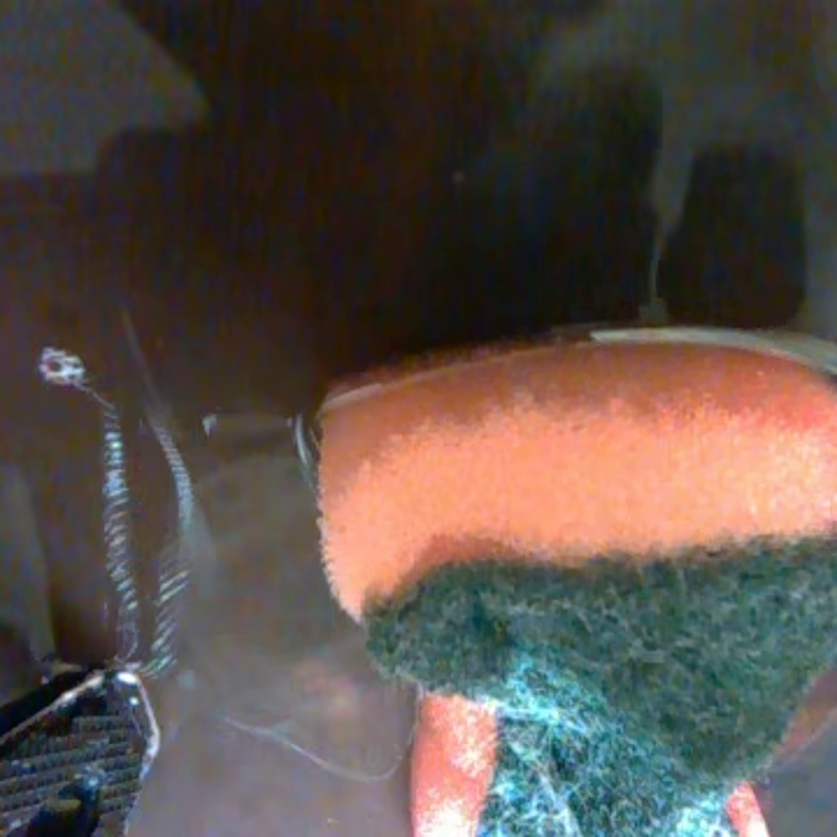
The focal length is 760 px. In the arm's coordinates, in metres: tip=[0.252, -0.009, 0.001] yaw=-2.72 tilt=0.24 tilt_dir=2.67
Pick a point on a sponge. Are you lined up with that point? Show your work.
Sponge: pixel (614, 508)
Spot straight below the gripper: (505, 692)
Gap right in the picture ~ 0.007 m
Gap up in the picture ~ 0.038 m
Picture right, in the arm's axes = (cos(yaw), sin(yaw)) = (cos(-2.72), sin(-2.72)) = (-0.912, -0.409)
Picture up, in the arm's axes = (-sin(yaw), cos(yaw)) = (0.409, -0.912)
Move = gap right * picture right + gap up * picture up = 0.007 * (-0.912, -0.409) + 0.038 * (0.409, -0.912) = (0.009, -0.038) m
Goal = tip + move = (0.252, -0.009) + (0.009, -0.038) = (0.261, -0.047) m
Distance to move = sqrt(0.009**2 + (-0.038)**2) = 0.039 m
Lined up (within 0.02 m)? 0.039 >= 0.02, so no
